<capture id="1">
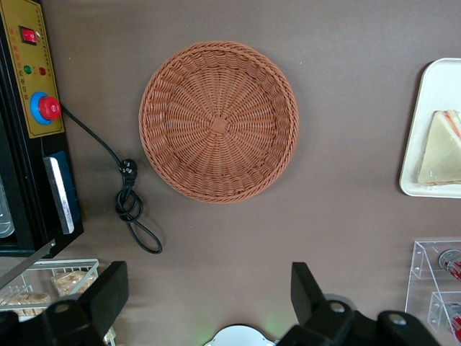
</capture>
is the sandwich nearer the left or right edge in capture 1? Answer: right
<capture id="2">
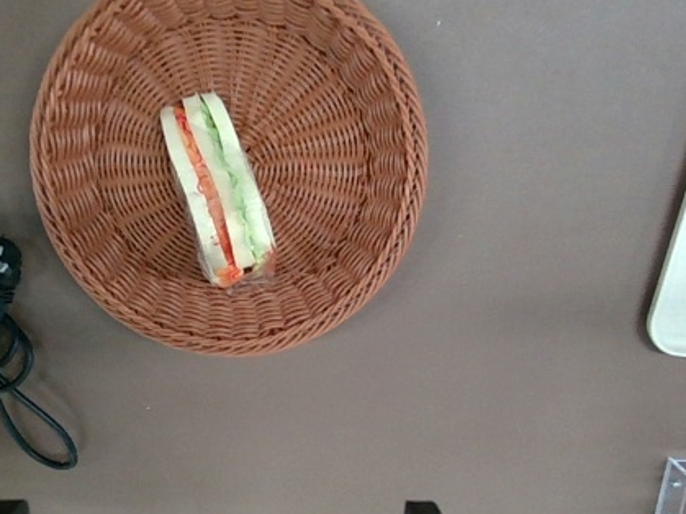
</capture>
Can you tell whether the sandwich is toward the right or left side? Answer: left
